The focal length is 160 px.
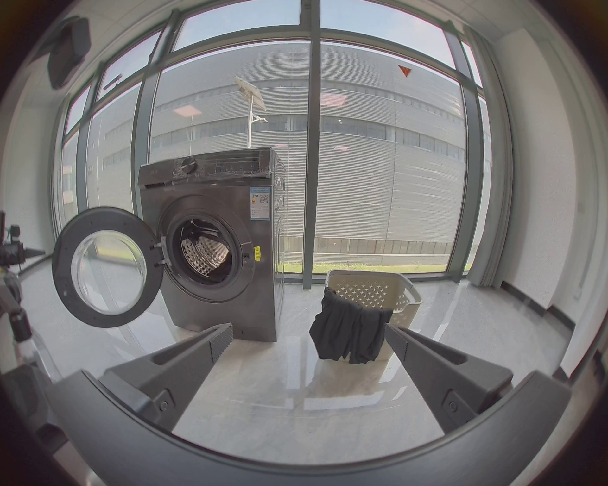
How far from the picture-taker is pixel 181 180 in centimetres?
48.2

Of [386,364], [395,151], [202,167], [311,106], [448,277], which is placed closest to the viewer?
[202,167]

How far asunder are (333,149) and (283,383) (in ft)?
4.33

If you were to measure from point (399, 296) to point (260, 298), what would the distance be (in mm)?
639

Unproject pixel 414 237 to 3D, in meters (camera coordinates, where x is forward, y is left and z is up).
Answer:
(1.230, -0.930, 0.049)

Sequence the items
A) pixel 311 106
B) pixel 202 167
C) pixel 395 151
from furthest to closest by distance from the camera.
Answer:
pixel 395 151 > pixel 311 106 > pixel 202 167

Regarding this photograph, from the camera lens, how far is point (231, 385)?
0.49 meters

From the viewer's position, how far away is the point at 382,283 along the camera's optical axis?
753mm

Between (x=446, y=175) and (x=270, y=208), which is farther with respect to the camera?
(x=446, y=175)

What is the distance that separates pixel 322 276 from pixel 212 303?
0.86 meters

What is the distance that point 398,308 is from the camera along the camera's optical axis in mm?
698

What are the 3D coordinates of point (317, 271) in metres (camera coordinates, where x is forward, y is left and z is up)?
(1.310, -0.103, -0.226)

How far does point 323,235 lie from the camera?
3.970 feet

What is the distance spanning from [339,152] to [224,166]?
2.695 ft

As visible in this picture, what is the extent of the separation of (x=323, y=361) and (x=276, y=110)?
1.51 m

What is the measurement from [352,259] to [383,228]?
34.0 cm

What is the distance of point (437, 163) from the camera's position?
102.8 cm

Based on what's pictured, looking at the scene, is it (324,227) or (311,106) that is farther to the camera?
(324,227)

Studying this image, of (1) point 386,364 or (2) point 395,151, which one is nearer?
(1) point 386,364

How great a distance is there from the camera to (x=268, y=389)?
500 millimetres

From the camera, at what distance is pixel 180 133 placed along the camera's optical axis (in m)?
0.96

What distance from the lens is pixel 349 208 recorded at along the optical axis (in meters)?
1.15

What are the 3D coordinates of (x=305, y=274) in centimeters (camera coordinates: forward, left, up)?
(118.6, -1.0, -23.2)
